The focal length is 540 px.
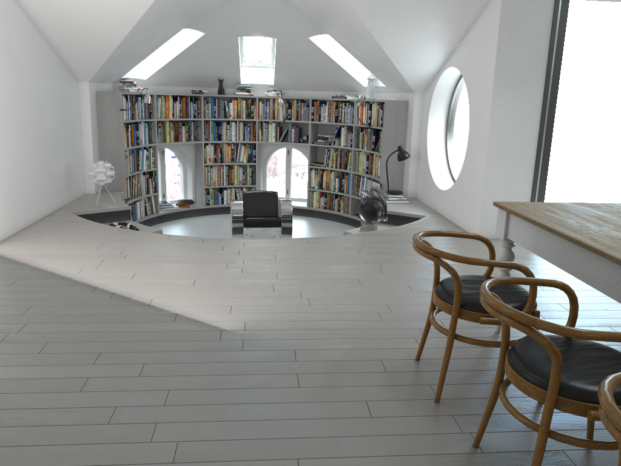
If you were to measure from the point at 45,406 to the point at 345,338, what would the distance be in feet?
5.18

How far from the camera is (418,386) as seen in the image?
8.65ft

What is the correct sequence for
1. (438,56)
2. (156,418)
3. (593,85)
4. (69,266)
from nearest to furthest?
(156,418), (69,266), (438,56), (593,85)

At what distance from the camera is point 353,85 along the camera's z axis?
8.74 m

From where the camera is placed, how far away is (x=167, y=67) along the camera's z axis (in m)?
8.26

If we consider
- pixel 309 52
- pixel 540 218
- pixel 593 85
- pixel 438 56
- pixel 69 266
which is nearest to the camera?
pixel 540 218

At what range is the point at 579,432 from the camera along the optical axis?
7.57 feet

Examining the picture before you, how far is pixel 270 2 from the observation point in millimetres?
7455

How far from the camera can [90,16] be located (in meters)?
5.48

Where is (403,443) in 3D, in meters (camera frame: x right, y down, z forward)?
(0.38, 0.93, 2.20)

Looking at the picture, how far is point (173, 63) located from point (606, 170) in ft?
22.7

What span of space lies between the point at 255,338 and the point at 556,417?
1590mm

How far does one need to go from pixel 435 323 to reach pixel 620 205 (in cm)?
148

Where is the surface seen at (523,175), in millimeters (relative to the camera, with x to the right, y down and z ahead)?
(2156, -423, 5436)

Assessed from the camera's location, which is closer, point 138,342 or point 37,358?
point 37,358

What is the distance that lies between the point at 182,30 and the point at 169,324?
19.2 feet

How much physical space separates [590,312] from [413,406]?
188cm

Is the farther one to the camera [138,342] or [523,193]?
[523,193]

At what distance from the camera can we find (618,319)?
3.55 meters

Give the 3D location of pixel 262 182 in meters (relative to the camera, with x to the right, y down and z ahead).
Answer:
(-0.89, -0.64, 9.94)

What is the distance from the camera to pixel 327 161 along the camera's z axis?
9.12 metres

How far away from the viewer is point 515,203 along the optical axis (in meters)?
3.14

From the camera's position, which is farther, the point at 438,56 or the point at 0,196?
the point at 438,56
